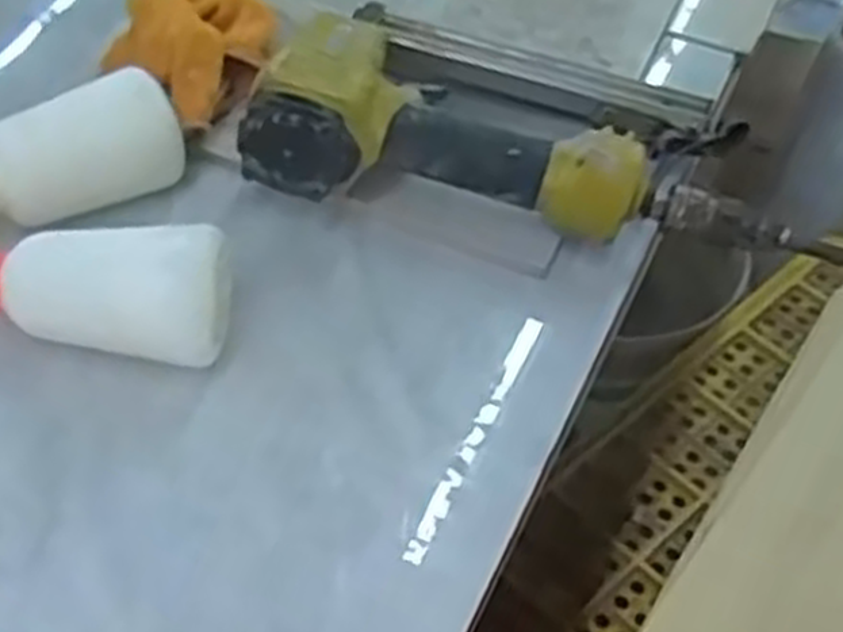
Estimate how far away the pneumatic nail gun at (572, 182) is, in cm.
56.1
